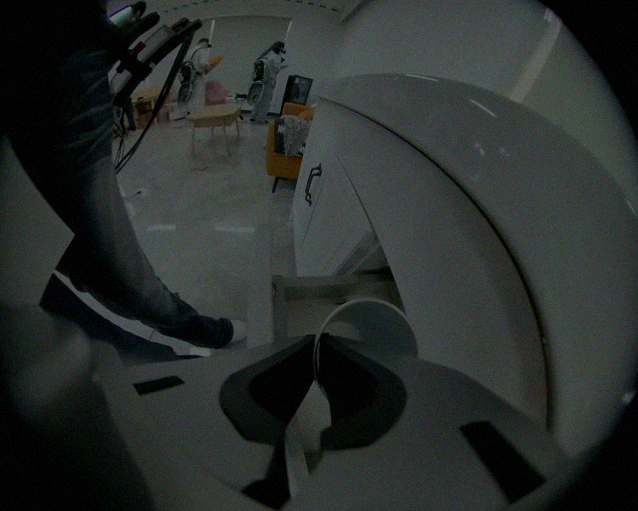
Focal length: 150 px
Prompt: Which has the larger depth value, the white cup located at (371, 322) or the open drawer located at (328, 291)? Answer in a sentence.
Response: Comparing the white cup located at (371, 322) with the open drawer located at (328, 291), the object at greater depth is the open drawer.

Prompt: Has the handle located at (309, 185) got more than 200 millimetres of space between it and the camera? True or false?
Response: True.

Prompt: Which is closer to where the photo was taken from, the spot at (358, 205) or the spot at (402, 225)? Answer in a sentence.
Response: The nearer to the camera, of the spot at (358, 205) and the spot at (402, 225), is the spot at (402, 225).

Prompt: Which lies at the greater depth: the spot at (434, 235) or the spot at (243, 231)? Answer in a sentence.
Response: Of the spot at (434, 235) and the spot at (243, 231), the one with the larger depth is the spot at (243, 231).

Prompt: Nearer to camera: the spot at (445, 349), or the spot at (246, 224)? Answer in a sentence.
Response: The spot at (445, 349) and the spot at (246, 224) differ in depth, and the closer of them is the spot at (445, 349).

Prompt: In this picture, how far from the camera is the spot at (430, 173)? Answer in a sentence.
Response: The spot at (430, 173) is at a depth of 93 millimetres.

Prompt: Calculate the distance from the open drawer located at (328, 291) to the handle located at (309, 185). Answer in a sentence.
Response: A straight line from the open drawer located at (328, 291) to the handle located at (309, 185) would be 348 millimetres long.

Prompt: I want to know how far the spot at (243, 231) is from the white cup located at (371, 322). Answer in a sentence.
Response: distance from the spot at (243, 231) to the white cup located at (371, 322) is roughly 965 millimetres

